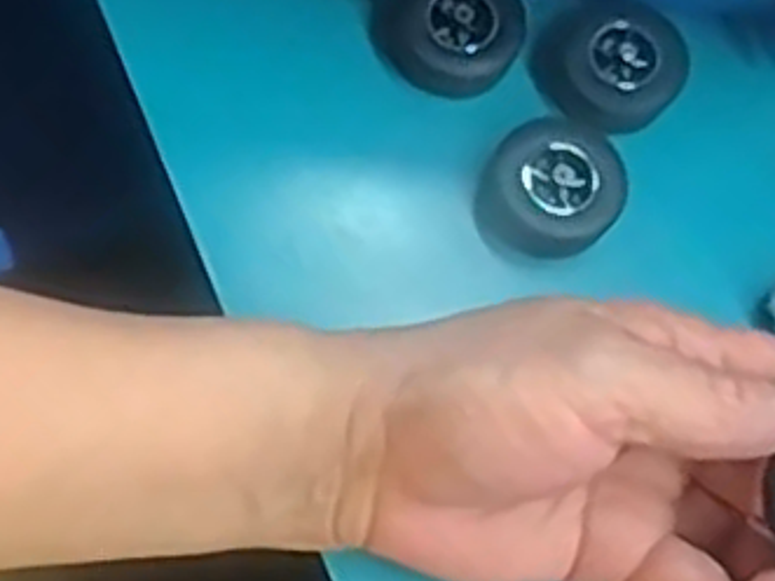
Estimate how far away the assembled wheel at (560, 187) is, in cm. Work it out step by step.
Edge pixels: (477, 187), (628, 187)
Real size ~ 4.3 cm
Size in pixels = 628 - 477 = 151 px
Focal length ~ 1320 px
Distance from the camera = focal length * real size / size in pixels = 1320 * 4.3 / 151 = 37.6 cm
